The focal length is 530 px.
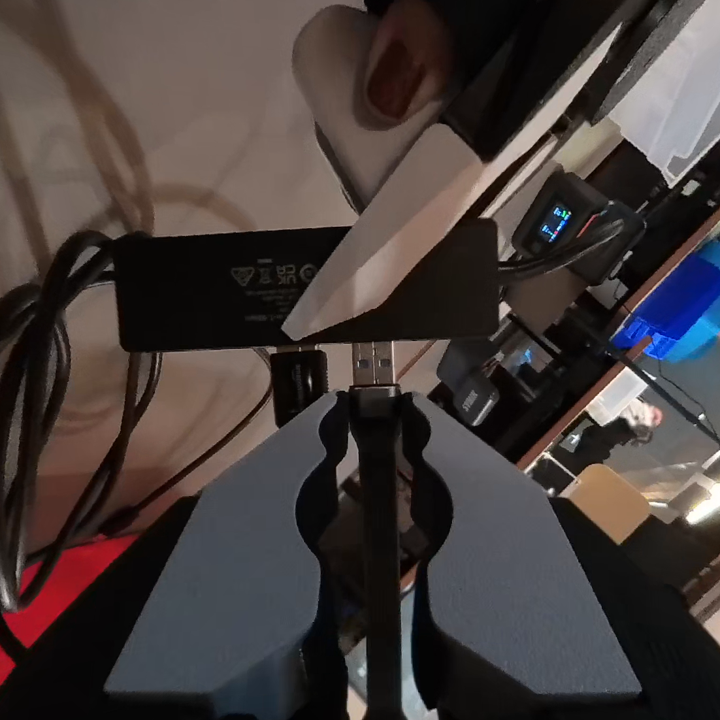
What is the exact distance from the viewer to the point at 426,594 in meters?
0.072

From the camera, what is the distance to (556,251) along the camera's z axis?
0.572ft

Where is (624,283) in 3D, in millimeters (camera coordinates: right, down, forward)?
(927, -240, 1869)

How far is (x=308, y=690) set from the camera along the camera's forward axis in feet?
0.220

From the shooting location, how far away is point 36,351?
0.163 metres

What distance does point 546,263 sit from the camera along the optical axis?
0.165 meters

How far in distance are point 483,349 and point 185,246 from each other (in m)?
0.514

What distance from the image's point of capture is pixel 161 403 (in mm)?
301

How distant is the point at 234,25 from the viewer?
195 millimetres

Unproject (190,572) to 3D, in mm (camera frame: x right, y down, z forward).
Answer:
(-26, 33, 77)

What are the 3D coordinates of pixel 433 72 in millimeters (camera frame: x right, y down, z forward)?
(17, -63, 132)

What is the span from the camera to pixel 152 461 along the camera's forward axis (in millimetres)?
335

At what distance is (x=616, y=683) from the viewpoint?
5.8 cm
